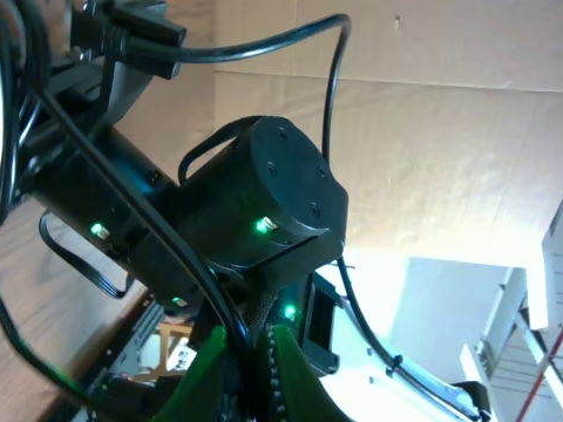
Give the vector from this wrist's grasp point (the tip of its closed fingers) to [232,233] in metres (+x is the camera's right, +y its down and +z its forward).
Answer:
(-0.014, -0.023, 0.078)

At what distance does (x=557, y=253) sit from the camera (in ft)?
10.841

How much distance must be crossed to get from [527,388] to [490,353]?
405 millimetres

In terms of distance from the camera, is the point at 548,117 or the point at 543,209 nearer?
the point at 548,117

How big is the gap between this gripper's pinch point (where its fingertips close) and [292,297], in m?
0.144

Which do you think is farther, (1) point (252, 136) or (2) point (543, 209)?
(2) point (543, 209)

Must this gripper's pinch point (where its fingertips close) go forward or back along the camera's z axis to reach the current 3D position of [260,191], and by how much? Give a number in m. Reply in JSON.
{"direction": "forward", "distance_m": 0.063}

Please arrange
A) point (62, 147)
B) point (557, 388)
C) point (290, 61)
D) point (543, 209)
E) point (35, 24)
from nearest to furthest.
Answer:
point (35, 24) → point (62, 147) → point (290, 61) → point (543, 209) → point (557, 388)

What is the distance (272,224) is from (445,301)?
4.368m

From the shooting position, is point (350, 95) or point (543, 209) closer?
point (350, 95)

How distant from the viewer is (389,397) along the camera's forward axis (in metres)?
0.276

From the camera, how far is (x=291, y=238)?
6.73 inches

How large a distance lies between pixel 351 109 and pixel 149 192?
71.4 cm

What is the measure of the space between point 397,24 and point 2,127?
786mm

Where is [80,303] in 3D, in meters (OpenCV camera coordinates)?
(-0.248, 0.113, 0.449)

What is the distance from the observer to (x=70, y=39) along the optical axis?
146 millimetres

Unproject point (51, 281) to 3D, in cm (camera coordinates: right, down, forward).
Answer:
(-24.9, 7.7, 39.0)

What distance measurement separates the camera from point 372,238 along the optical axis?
0.972m

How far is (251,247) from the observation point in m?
0.177

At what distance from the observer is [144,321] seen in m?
0.587

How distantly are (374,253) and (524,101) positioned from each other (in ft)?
1.505

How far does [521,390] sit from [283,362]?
15.787 feet

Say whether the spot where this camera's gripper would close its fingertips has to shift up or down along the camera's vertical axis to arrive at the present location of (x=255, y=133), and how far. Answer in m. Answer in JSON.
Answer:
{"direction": "up", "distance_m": 0.068}

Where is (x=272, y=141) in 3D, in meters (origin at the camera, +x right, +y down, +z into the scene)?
(-0.004, -0.032, 0.173)

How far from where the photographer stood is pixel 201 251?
0.185 m

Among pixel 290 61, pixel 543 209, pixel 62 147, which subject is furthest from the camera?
pixel 543 209

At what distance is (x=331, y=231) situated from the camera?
0.576ft
